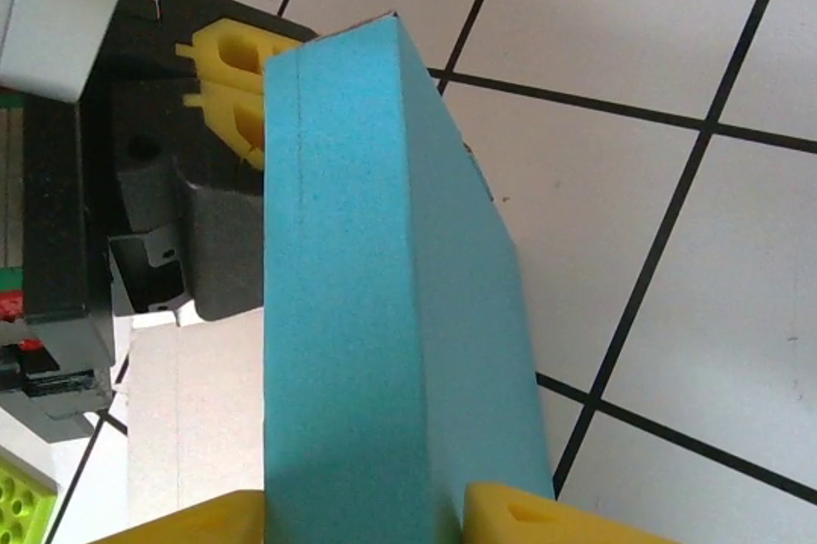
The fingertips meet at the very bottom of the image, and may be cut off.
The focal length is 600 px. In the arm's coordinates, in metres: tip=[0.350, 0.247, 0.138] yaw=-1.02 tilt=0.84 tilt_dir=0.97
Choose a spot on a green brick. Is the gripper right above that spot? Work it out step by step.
Green brick: at (6, 503)
Going straight down, the gripper lands at: (364, 519)
Error right in the picture: about -0.251 m
Error up in the picture: about -0.003 m
Picture right, in the arm's axes = (cos(yaw), sin(yaw)) = (cos(-1.02), sin(-1.02)) = (0.523, -0.852)
Picture up, in the arm's axes = (-sin(yaw), cos(yaw)) = (0.852, 0.523)
Move = error right * picture right + error up * picture up = -0.251 * (0.523, -0.852) + (-0.003) * (0.852, 0.523) = (-0.134, 0.212) m
New position = tip + move = (0.350, 0.247) + (-0.134, 0.212) = (0.216, 0.459) m
Distance to move = sqrt((-0.134)^2 + 0.212^2) = 0.251 m
Lined up (within 0.02 m)? 0.251 >= 0.02, so no
